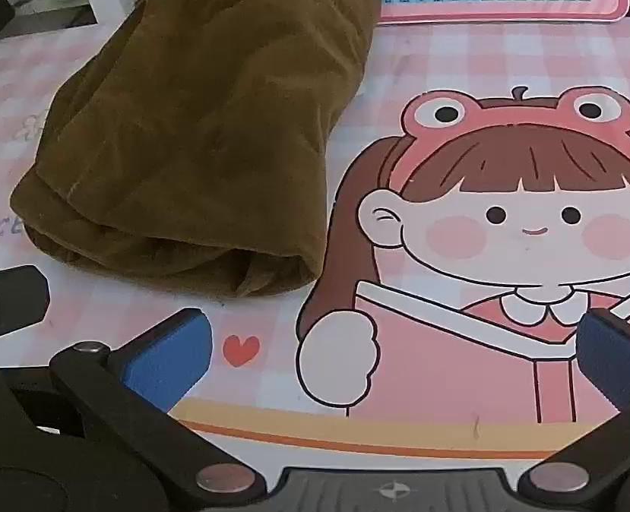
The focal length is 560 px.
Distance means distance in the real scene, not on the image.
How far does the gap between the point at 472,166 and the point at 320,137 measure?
0.286ft

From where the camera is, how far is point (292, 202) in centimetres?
23.2

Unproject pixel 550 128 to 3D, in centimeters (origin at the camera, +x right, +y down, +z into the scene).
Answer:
(13.3, -7.1, 29.6)

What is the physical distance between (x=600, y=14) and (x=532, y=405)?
302 mm

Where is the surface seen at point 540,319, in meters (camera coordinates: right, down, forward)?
(0.093, 0.028, 0.225)

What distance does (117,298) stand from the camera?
277 mm

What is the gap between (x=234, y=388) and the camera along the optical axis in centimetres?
23.5

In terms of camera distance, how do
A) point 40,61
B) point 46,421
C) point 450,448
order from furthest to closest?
point 40,61
point 450,448
point 46,421

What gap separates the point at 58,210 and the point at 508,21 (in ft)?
1.067

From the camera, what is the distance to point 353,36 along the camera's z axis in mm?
313

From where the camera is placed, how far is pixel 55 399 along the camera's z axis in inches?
3.13

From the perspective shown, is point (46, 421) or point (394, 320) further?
point (394, 320)

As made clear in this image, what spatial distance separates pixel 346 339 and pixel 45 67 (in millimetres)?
406

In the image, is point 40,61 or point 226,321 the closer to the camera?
point 226,321

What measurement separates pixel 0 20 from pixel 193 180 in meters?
0.512

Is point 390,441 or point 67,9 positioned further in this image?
point 67,9

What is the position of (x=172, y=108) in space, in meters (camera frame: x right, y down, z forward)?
(-0.079, -0.077, 0.294)

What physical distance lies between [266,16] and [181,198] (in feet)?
0.395

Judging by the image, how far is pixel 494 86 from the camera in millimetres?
327

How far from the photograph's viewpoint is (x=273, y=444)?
215 mm

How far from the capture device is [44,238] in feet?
0.948

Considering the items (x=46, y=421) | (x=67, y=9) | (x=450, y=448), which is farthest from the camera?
(x=67, y=9)

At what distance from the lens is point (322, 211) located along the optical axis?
24.0 cm
